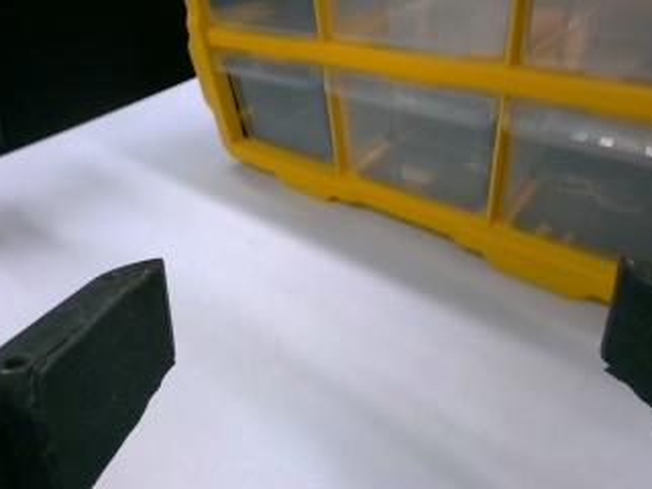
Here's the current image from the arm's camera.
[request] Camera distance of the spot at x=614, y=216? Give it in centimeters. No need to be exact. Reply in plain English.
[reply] Looks like 21cm.
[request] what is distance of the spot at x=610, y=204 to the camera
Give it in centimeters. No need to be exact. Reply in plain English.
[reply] The camera is 21cm from the spot at x=610, y=204.
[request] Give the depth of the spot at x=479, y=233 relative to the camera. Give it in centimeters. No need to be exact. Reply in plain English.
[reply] Roughly 26cm from the viewpoint.
